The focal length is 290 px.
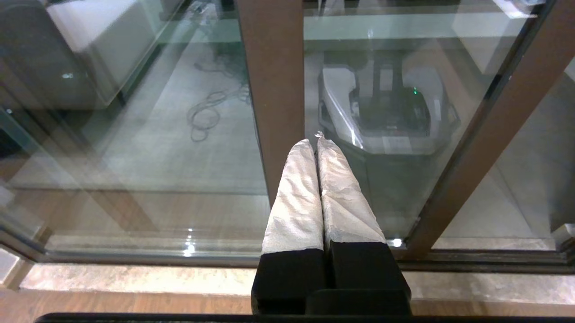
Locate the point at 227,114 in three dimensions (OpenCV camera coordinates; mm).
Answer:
(-113, -106, 590)

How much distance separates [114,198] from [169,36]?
595 mm

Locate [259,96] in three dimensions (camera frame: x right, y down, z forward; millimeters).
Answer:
(-38, -112, 470)

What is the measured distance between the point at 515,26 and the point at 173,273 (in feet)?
3.885

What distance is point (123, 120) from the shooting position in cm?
61.7

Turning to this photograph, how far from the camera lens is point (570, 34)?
1.429 feet

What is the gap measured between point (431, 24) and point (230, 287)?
3.385ft

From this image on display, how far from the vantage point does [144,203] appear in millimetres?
891

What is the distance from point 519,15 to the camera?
16.78 inches

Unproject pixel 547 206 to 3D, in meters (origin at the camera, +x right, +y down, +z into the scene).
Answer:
(0.763, 0.113, 0.833)

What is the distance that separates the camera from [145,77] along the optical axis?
20.74 inches

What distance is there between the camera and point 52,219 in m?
0.988

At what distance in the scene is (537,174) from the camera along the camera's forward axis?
0.730 meters

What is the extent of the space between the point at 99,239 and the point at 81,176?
421mm

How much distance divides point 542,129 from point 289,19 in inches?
24.81

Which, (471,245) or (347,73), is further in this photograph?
(471,245)

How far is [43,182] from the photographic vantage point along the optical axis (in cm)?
79.1

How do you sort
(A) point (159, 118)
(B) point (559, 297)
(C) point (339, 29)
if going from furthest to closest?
1. (B) point (559, 297)
2. (A) point (159, 118)
3. (C) point (339, 29)

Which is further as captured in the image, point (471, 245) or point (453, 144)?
point (471, 245)

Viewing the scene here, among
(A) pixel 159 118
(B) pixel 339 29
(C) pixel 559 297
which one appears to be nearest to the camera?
(B) pixel 339 29

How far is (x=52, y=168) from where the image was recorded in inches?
29.23

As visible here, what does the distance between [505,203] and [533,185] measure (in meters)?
0.083

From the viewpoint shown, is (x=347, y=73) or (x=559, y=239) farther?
(x=559, y=239)
